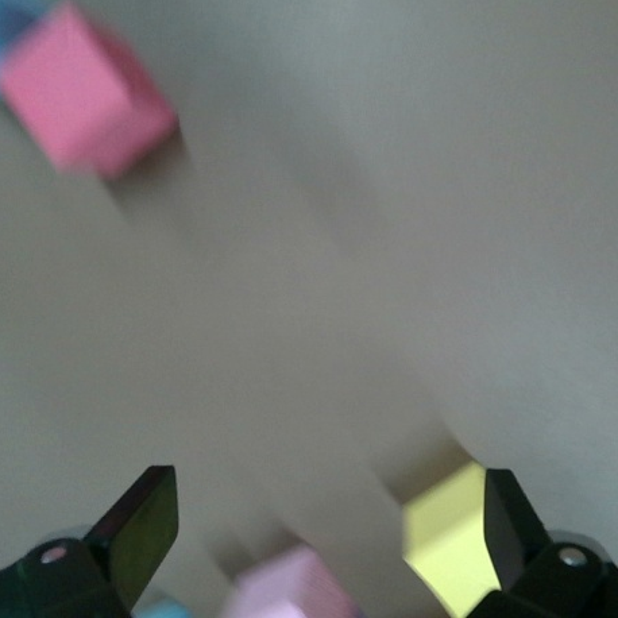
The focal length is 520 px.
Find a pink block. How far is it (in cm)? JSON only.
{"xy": [76, 84], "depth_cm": 28.5}
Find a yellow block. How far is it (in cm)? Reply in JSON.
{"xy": [444, 520], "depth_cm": 32.8}
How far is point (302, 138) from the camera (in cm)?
33.9
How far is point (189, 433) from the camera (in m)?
0.380
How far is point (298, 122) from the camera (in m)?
0.338
